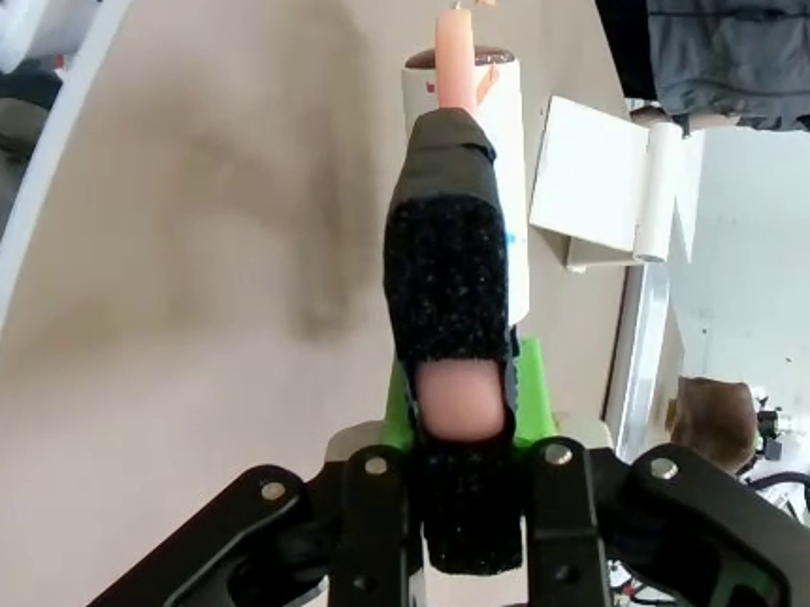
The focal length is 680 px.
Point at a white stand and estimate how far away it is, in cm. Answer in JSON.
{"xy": [611, 183], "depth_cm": 49.7}
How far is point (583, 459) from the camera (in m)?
0.103
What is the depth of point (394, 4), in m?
0.285
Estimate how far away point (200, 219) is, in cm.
19.7
